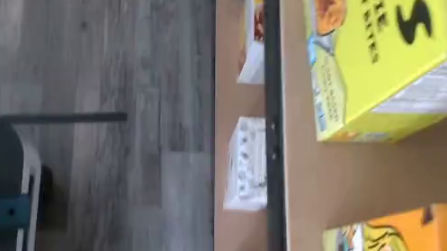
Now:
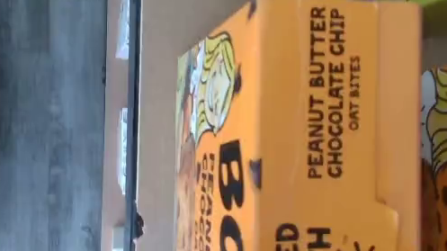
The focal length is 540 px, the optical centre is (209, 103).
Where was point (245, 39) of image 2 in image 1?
[420, 241]
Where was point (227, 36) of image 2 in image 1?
[394, 231]
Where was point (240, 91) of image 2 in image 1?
out of view
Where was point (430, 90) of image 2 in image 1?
out of view
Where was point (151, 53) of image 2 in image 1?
[297, 228]
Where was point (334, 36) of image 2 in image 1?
out of view
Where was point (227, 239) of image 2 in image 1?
out of view
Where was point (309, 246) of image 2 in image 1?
out of view
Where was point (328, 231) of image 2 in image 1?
out of view
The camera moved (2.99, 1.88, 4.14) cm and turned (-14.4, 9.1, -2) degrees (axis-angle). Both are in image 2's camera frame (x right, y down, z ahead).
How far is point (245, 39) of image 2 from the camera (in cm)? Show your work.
Match in image 1: (420, 241)
Lens distortion: small
Without the rotation = (420, 241) rotated by (14.4, -9.1, 2) degrees = (319, 104)
Parallax in x = 319 - 245 = 74 px
Pixels from centre = 319 - 209 = 110 px
Depth = (focal length * move right - pixels from centre * move ahead) / parallax = (540 * 2.99 - 110 * 4.14) / 74 = (1614.6 - 455.4) / 74 = 1159.2 / 74 = 15.7 cm
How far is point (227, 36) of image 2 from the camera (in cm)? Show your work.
Match in image 1: (394, 231)
Lens distortion: small
Without the rotation = (394, 231) rotated by (14.4, -9.1, 2) degrees = (296, 95)
Parallax in x = 296 - 227 = 69 px
Pixels from centre = 296 - 209 = 87 px
Depth = (focal length * move right - pixels from centre * move ahead) / parallax = (540 * 2.99 - 87 * 4.14) / 69 = (1614.6 - 360.18) / 69 = 1254.42 / 69 = 18.2 cm
